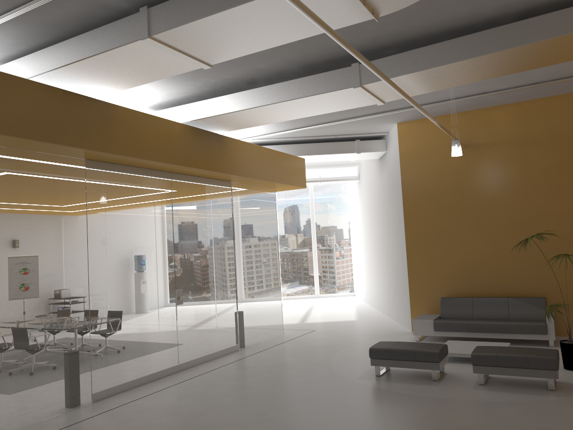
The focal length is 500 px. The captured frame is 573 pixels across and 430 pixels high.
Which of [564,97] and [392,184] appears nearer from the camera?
[564,97]

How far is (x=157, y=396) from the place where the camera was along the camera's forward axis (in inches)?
265

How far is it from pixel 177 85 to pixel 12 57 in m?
2.26

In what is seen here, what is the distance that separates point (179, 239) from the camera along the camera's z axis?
838cm

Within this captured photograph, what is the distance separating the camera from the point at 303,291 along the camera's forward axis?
18.6 meters

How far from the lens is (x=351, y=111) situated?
9.66 m

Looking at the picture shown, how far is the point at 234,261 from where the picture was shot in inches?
382

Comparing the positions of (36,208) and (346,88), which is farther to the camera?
(346,88)

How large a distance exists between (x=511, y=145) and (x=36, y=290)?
8.61 m

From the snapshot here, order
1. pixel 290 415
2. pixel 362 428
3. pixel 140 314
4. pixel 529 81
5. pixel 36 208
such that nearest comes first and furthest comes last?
pixel 362 428 < pixel 290 415 < pixel 36 208 < pixel 140 314 < pixel 529 81

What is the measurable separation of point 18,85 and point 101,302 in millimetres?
2995

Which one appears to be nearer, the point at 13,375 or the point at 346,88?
the point at 13,375

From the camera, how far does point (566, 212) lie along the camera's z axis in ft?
30.2

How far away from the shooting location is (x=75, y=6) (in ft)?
16.8

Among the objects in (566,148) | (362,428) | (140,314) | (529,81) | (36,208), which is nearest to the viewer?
(362,428)

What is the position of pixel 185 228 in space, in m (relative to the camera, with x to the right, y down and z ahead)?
(-1.74, 0.24, 8.53)

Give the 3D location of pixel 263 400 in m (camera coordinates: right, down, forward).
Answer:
(-0.29, 2.35, 6.30)

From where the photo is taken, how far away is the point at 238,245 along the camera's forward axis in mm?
9841

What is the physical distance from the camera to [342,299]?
17.5 meters

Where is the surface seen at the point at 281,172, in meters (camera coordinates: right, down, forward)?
(-0.11, -0.91, 10.59)

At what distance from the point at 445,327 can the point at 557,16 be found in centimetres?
562

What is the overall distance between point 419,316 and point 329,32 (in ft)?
22.8

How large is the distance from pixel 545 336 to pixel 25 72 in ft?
28.8
